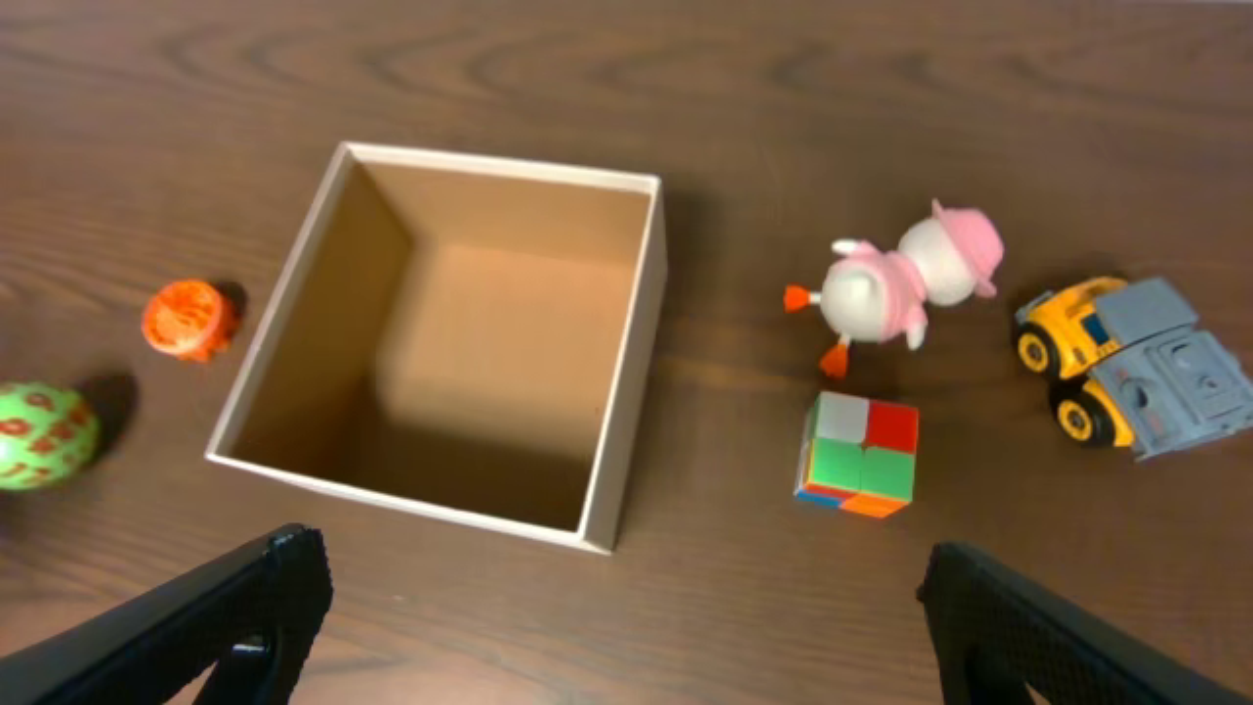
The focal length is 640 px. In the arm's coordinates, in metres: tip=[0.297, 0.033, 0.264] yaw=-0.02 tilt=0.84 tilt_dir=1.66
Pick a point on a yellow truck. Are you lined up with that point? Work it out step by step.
Yellow truck: pixel (1126, 361)
Where the gripper would land, going straight down: (681, 614)
Gap right in the image ~ 0.225 m
Gap up in the image ~ 0.116 m
Image right, in the arm's axes = (cos(yaw), sin(yaw)) = (cos(-0.02), sin(-0.02)) = (1.000, -0.020)
Image up, in the arm's axes = (-sin(yaw), cos(yaw)) = (0.020, 1.000)
Move = gap right * image right + gap up * image up = 0.225 * (1.000, -0.020) + 0.116 * (0.020, 1.000) = (0.227, 0.112) m
Goal = tip + move = (0.297, 0.033) + (0.227, 0.112) = (0.524, 0.145) m
Length of the move = sqrt(0.227**2 + 0.112**2) = 0.253 m
Lined up (within 0.02 m)? 0.253 >= 0.02, so no
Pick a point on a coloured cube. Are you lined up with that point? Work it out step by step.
Coloured cube: pixel (860, 453)
Where the gripper would land, going straight down: (681, 614)
Gap right in the image ~ 0.094 m
Gap up in the image ~ 0.075 m
Image right, in the arm's axes = (cos(yaw), sin(yaw)) = (cos(-0.02), sin(-0.02)) = (1.000, -0.020)
Image up, in the arm's axes = (-sin(yaw), cos(yaw)) = (0.020, 1.000)
Move = gap right * image right + gap up * image up = 0.094 * (1.000, -0.020) + 0.075 * (0.020, 1.000) = (0.096, 0.073) m
Goal = tip + move = (0.297, 0.033) + (0.096, 0.073) = (0.393, 0.106) m
Length of the move = sqrt(0.096**2 + 0.073**2) = 0.121 m
Lined up (within 0.02 m)? 0.121 >= 0.02, so no
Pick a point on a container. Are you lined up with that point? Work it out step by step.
Container: pixel (502, 349)
Where the gripper would land, going straight down: (681, 614)
Gap right in the image ~ -0.111 m
Gap up in the image ~ 0.159 m
Image right, in the arm's axes = (cos(yaw), sin(yaw)) = (cos(-0.02), sin(-0.02)) = (1.000, -0.020)
Image up, in the arm's axes = (-sin(yaw), cos(yaw)) = (0.020, 1.000)
Move = gap right * image right + gap up * image up = -0.111 * (1.000, -0.020) + 0.159 * (0.020, 1.000) = (-0.108, 0.161) m
Goal = tip + move = (0.297, 0.033) + (-0.108, 0.161) = (0.189, 0.194) m
Length of the move = sqrt((-0.108)**2 + 0.161**2) = 0.194 m
Lined up (within 0.02 m)? 0.194 >= 0.02, so no
